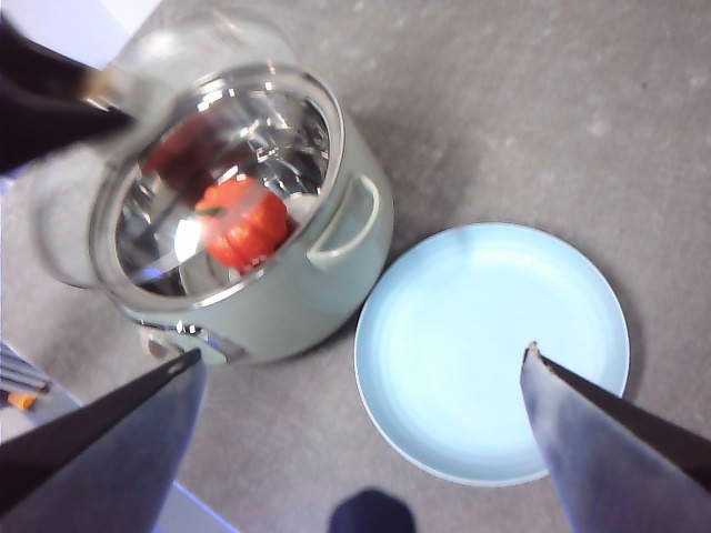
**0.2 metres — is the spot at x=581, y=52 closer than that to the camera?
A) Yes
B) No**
B

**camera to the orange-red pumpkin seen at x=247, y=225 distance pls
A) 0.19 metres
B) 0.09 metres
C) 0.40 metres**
C

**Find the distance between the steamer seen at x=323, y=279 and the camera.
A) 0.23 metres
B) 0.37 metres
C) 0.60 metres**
B

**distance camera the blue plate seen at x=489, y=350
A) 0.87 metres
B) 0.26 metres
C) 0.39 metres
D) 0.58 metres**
C

